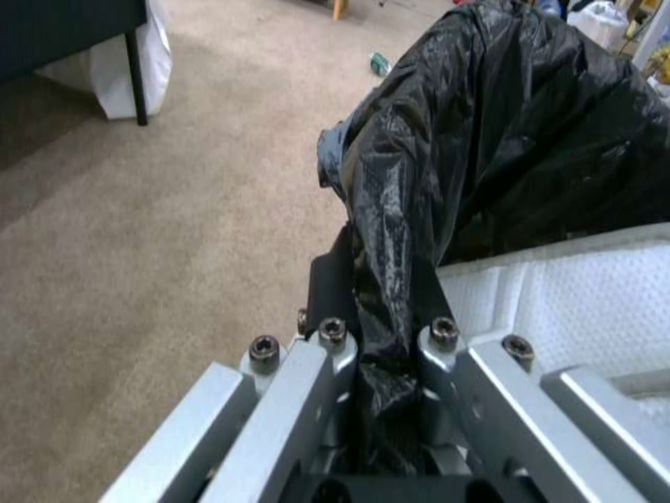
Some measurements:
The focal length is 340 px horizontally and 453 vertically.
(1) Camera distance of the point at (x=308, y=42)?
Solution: approx. 1.583 m
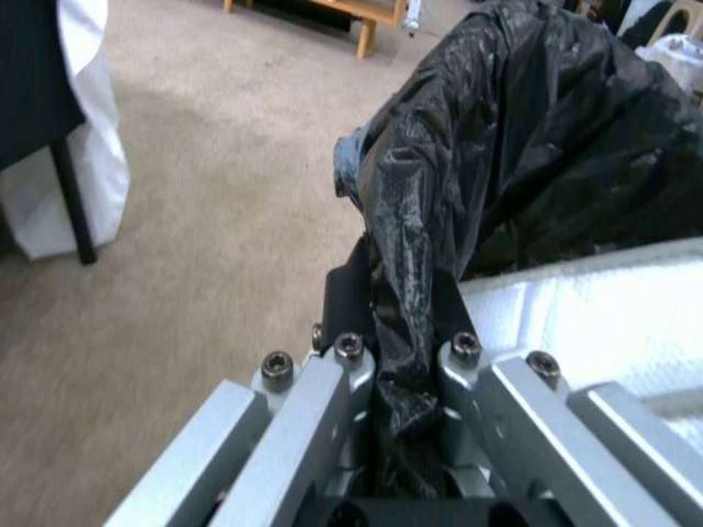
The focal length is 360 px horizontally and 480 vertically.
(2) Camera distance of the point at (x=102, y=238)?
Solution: approx. 0.633 m
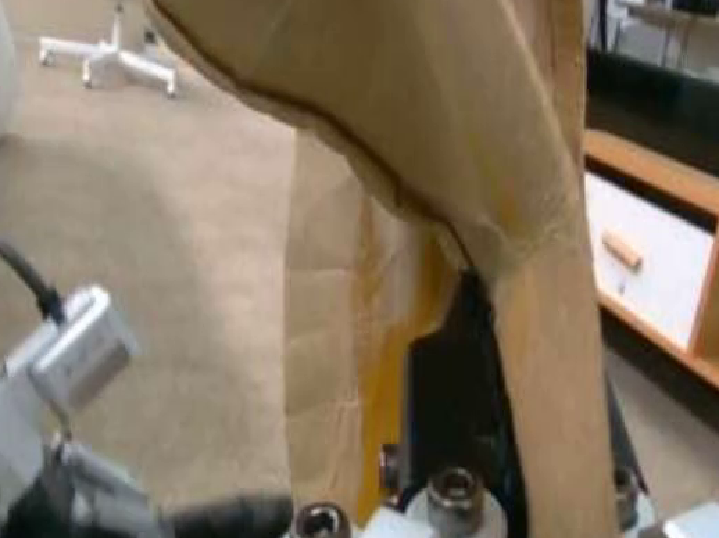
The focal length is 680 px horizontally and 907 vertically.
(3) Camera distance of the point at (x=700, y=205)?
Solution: approx. 1.303 m
